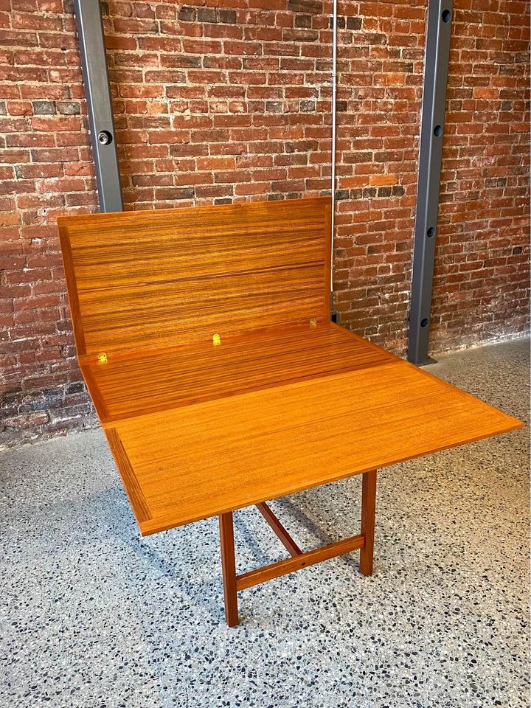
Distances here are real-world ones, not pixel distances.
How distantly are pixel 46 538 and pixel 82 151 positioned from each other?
5.51 feet

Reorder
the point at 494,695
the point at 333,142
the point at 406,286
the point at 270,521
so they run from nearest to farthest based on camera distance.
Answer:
the point at 494,695, the point at 270,521, the point at 333,142, the point at 406,286

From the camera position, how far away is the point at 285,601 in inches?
71.5

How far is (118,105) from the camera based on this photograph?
2486mm

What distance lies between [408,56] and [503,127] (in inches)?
34.5

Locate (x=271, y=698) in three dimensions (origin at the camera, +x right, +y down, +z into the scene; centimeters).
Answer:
(2, 94, 150)

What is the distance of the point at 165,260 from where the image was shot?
6.81 ft

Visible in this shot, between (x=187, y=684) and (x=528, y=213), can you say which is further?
(x=528, y=213)

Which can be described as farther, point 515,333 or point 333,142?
point 515,333

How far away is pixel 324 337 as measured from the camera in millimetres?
2195

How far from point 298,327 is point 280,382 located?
0.60 m

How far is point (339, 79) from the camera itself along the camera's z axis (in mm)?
2928

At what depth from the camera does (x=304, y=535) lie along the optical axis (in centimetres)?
212

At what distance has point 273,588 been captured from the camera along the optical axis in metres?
1.88

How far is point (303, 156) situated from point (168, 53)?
847mm

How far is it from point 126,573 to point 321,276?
1393mm

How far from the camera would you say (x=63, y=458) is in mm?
2658

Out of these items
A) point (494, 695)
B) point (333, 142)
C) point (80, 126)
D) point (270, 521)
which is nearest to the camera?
point (494, 695)

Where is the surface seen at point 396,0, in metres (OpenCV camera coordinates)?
(0.71, -1.91, 2.95)

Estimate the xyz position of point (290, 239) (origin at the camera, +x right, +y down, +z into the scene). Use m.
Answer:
(0.10, -0.48, 2.27)

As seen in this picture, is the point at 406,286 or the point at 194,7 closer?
the point at 194,7

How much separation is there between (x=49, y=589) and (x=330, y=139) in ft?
8.33

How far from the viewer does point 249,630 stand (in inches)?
67.3
